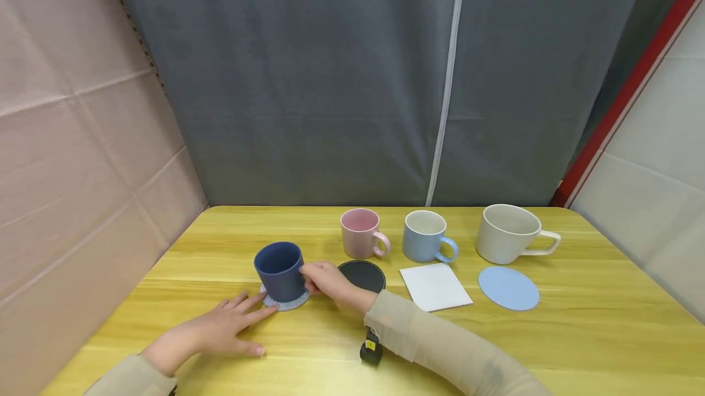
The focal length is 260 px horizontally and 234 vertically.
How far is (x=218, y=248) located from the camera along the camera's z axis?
599 millimetres

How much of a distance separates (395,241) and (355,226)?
13.4cm

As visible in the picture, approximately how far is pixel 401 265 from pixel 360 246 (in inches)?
3.74

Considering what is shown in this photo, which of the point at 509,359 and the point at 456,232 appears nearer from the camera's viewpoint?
the point at 509,359

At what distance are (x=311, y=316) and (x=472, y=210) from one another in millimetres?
497

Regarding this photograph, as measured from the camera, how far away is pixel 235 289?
1.650 ft

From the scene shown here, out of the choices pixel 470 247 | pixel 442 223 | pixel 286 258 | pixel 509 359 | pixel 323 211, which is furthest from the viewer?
pixel 323 211

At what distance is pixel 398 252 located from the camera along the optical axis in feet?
1.844

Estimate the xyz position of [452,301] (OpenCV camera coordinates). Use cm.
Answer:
(17.3, 20.4, 45.1)

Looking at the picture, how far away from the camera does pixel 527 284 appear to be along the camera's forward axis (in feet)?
1.550

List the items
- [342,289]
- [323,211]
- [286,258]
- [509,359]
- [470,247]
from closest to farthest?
[509,359] < [342,289] < [286,258] < [470,247] < [323,211]

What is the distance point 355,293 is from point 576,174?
0.692 meters

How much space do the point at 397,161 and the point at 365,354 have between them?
45.0 centimetres

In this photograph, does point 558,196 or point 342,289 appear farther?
point 558,196

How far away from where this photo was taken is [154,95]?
59.7cm

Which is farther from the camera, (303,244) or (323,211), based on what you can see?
(323,211)

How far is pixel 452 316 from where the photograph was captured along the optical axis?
1.407 feet

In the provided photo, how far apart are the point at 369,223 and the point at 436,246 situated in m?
0.143

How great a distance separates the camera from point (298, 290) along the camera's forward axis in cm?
46.3

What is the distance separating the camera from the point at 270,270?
433 mm

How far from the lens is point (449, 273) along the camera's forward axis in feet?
1.646

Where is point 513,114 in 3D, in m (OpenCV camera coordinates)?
(0.345, -0.200, 0.554)

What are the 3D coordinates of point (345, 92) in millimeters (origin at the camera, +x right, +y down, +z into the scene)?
(-17, -248, 548)
